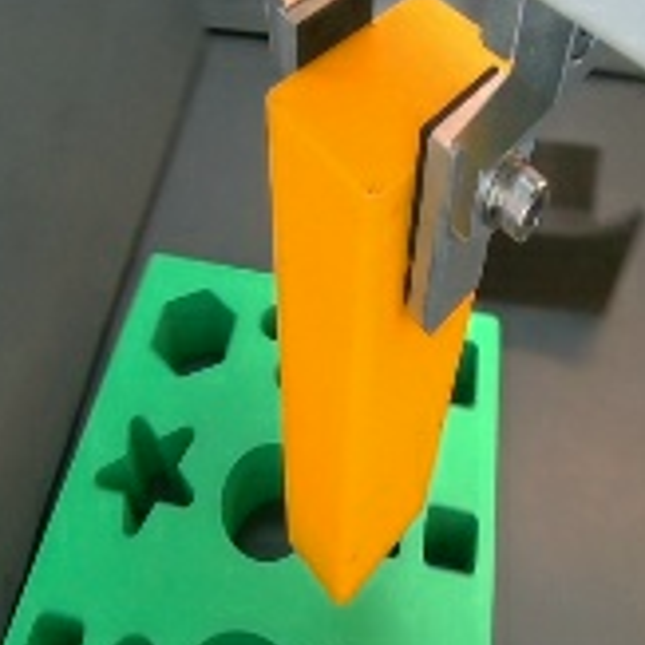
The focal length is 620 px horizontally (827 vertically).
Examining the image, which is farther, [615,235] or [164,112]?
[164,112]

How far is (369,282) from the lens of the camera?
0.423 feet

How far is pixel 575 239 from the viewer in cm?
41.3

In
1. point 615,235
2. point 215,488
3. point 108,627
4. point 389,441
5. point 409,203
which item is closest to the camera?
point 409,203

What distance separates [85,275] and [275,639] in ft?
0.84

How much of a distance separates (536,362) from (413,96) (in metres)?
0.34

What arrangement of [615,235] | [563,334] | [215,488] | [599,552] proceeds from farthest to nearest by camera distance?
[563,334] > [615,235] > [599,552] > [215,488]

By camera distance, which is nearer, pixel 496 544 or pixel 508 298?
pixel 496 544

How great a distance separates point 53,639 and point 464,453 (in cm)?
22.7

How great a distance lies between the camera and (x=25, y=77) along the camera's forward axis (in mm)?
440

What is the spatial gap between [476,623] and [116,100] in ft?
1.33

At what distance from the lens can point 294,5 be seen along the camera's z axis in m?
0.13

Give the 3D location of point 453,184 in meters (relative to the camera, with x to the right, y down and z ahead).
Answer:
(0.023, -0.018, 0.109)

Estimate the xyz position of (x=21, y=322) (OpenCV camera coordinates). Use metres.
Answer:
(-0.192, 0.000, 0.400)

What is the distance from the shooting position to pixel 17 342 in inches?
15.50

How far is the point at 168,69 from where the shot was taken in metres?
0.58

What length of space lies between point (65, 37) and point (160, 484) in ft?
0.89

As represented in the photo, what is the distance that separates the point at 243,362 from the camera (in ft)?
1.23

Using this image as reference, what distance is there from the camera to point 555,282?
44.0 cm

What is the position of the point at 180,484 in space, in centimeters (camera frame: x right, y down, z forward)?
(-8.5, 7.3, 37.2)

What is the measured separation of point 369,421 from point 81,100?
40.2cm

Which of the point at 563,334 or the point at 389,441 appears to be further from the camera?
the point at 563,334

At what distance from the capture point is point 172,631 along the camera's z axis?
296mm
